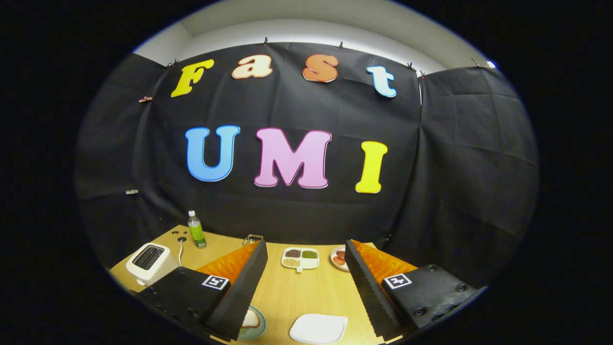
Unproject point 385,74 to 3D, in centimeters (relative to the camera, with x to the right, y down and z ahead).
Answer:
(48.5, -71.2, 73.1)

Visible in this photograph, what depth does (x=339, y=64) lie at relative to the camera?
0.711m

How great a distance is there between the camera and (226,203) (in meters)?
0.750

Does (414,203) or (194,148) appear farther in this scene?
(414,203)

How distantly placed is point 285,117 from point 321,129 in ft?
0.602

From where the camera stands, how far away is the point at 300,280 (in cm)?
45.1

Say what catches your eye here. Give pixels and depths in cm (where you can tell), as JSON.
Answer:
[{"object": "wooden table", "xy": [295, 295], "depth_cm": 37.1}, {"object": "pale green plate", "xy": [255, 330]}, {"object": "green bottle", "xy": [196, 231], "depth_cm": 55.0}, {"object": "white tray", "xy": [318, 329]}, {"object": "white toaster", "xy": [148, 261]}]

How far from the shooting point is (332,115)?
0.739 metres

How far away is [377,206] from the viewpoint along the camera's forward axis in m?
0.816

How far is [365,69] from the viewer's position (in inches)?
28.47

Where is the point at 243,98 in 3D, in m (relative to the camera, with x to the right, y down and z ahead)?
(-0.325, -0.438, 0.704)

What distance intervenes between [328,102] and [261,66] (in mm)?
460

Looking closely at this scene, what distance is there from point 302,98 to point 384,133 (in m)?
0.475

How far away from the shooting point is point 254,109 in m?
0.711

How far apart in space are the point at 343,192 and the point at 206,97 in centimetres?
97.4

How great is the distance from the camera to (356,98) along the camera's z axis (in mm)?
743

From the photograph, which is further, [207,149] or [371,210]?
[371,210]
